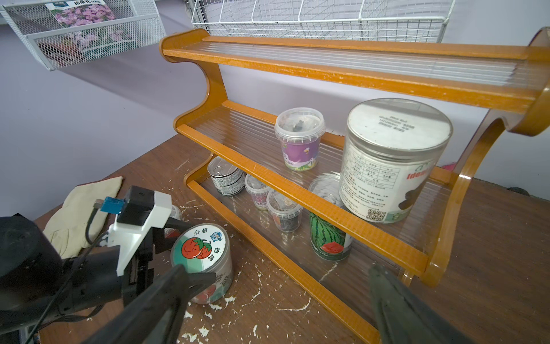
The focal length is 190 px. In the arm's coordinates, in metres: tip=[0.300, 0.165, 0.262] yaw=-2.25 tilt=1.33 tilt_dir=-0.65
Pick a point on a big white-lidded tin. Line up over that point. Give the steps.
Big white-lidded tin: at (396, 160)
Where the gripper would land: below the image
Error right in the image ~ 0.097 m
Error up in the image ~ 0.085 m
Image right, in the arm's axes = (cos(yaw), sin(yaw)) = (cos(-2.25), sin(-2.25)) = (-0.628, -0.778)
Image up, in the arm's axes = (-sin(yaw), cos(yaw)) = (0.778, -0.628)
Move = error right * image right + error up * image up = 0.097 * (-0.628, -0.778) + 0.085 * (0.778, -0.628) = (0.005, -0.129) m
Target = tip + move = (0.300, 0.165) + (0.005, -0.129) = (0.305, 0.036) m
Length of the move = sqrt(0.005**2 + (-0.129)**2) = 0.129 m
Lined up already (within 0.02 m)? 0.129 >= 0.02, so no
